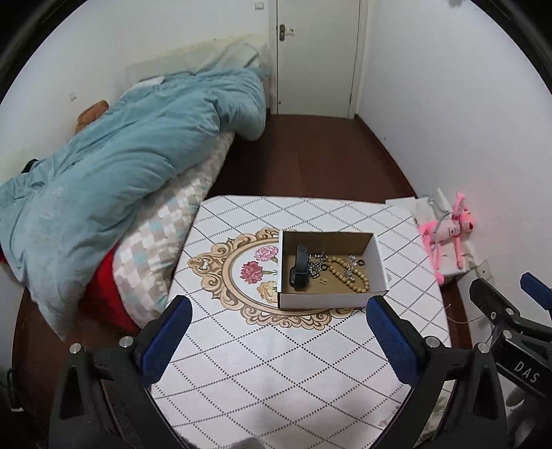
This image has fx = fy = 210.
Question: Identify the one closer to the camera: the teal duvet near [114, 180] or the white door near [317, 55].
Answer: The teal duvet

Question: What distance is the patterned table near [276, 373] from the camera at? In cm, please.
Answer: 28.5 cm

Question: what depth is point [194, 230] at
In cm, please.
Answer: 46.6 cm

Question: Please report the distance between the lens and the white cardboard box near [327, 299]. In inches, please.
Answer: 12.5 in

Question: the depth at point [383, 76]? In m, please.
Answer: 1.222 m

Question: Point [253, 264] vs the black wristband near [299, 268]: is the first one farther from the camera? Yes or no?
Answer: Yes

